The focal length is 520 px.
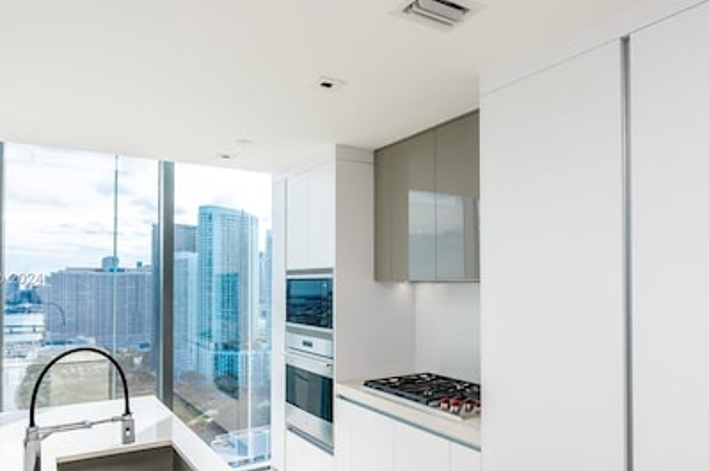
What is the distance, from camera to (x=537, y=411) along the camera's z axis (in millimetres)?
1909

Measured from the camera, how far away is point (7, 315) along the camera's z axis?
3559mm

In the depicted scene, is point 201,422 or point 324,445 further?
point 201,422

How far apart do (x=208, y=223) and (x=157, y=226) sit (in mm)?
381

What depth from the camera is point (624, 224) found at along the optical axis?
5.48ft

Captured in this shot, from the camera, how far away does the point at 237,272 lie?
4345 millimetres

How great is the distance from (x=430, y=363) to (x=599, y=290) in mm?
1834

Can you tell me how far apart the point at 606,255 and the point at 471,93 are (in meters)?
1.11

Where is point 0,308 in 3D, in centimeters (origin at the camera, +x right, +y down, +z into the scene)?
(-232, 50, 354)

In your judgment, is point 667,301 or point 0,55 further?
point 0,55

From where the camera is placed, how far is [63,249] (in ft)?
12.2

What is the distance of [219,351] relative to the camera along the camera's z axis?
13.9ft

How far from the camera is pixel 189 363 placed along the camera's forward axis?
413 cm

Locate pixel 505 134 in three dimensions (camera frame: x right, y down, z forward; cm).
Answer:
(63, -41, 216)

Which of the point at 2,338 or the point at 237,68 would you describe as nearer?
the point at 237,68

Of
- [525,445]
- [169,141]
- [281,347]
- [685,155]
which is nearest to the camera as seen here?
[685,155]

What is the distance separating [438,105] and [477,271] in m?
0.86

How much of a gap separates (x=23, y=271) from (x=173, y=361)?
1.18 meters

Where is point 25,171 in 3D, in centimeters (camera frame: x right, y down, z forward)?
(-218, -41, 365)

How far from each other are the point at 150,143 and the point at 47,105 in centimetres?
71

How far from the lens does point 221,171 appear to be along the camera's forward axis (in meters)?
4.32

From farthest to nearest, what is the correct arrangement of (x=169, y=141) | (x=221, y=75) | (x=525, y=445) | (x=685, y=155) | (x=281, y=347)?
(x=281, y=347) → (x=169, y=141) → (x=221, y=75) → (x=525, y=445) → (x=685, y=155)

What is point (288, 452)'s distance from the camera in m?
3.83
